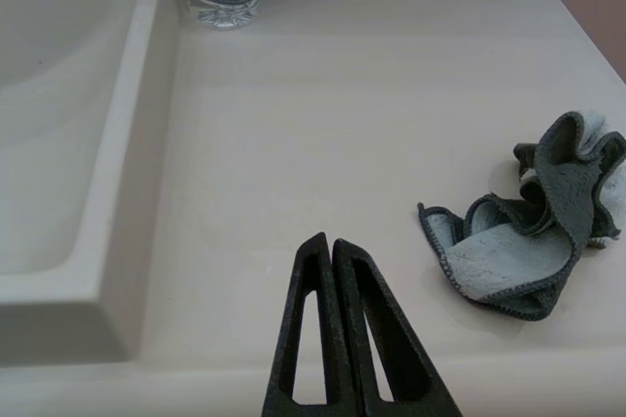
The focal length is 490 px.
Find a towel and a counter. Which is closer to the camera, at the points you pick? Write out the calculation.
Towel: pixel (530, 225), depth ≈ 26.6 cm
Counter: pixel (343, 113), depth ≈ 37.2 cm
Depths: 26.6 < 37.2
Closer: towel
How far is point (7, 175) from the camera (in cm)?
37.4
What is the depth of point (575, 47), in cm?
43.4
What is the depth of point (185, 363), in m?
0.246
